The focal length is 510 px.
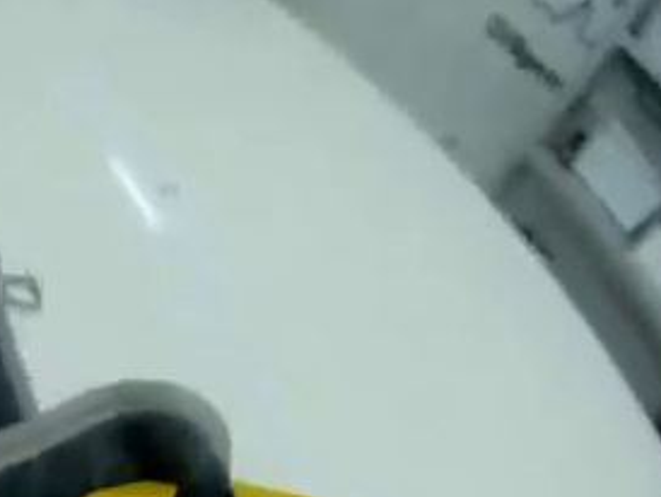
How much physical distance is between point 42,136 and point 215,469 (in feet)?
1.144

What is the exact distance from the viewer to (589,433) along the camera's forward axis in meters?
0.574

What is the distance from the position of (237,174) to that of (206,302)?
0.164 m

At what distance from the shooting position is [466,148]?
252.7cm

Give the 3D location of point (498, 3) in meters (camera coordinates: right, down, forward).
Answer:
(0.891, -1.161, 2.230)

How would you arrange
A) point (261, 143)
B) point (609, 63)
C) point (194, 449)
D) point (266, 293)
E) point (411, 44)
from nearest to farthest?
point (194, 449), point (266, 293), point (261, 143), point (609, 63), point (411, 44)

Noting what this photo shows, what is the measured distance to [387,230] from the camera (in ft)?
1.857

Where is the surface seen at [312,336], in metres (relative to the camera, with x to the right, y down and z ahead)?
(-0.012, 0.066, 0.386)

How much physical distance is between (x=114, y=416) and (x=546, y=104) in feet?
8.274

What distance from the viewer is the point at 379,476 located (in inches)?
13.21

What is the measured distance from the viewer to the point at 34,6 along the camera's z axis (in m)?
0.484

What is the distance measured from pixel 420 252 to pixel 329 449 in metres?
0.306

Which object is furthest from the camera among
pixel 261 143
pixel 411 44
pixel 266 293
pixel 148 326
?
pixel 411 44

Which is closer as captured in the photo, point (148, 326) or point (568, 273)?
point (148, 326)

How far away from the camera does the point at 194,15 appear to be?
0.704m

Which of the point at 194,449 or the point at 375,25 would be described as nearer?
the point at 194,449

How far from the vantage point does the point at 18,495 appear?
0.290 feet

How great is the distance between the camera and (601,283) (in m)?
2.209

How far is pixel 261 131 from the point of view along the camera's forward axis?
0.554 metres

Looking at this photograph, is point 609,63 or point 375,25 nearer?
point 609,63

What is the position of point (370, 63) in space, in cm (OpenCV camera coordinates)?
(25.3, -98.5, 266.2)

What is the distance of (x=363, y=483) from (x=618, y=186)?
1949 mm

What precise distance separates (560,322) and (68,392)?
0.689 meters
